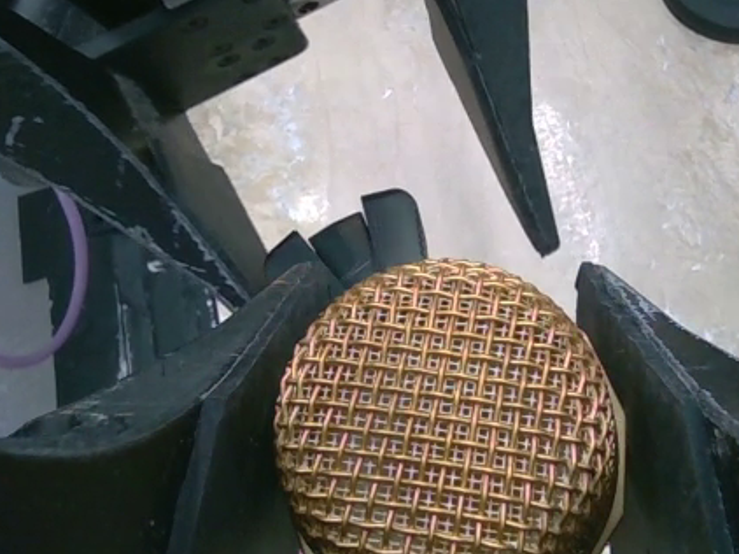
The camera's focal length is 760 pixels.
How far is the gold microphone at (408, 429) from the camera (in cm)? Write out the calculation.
Physical span ~ 4.4 cm
Edges: (275, 429), (624, 429)
Span in the image = 624 - 275 = 349 px
Distance from the camera = focal length * physical span / span in the image = 760 * 4.4 / 349 = 9.6 cm
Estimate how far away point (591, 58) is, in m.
0.51
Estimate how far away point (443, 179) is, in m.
0.49
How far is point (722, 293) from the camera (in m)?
0.44
